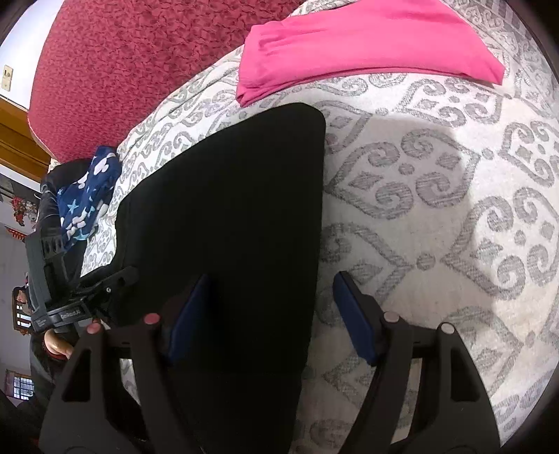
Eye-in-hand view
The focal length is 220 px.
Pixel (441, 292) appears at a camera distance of 73mm.
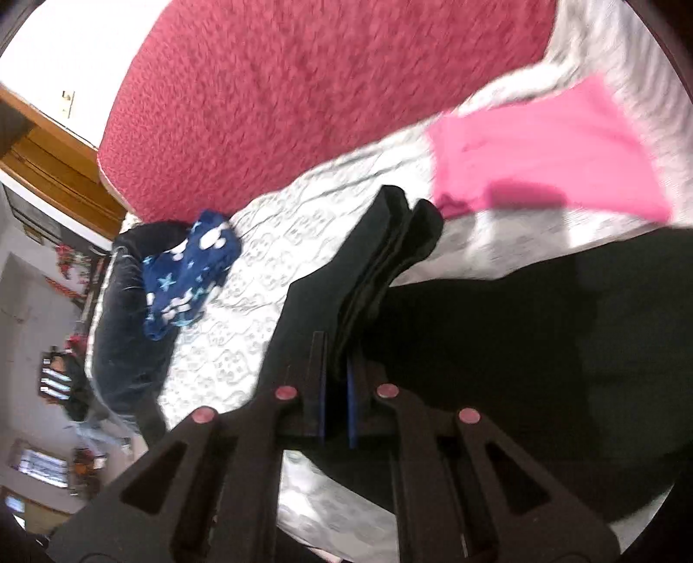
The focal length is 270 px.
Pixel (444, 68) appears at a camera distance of 271mm.
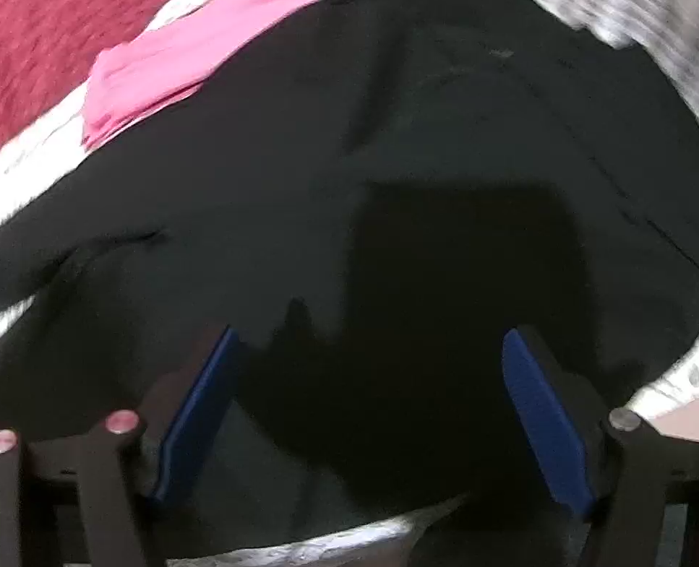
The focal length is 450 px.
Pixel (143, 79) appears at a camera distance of 367mm.
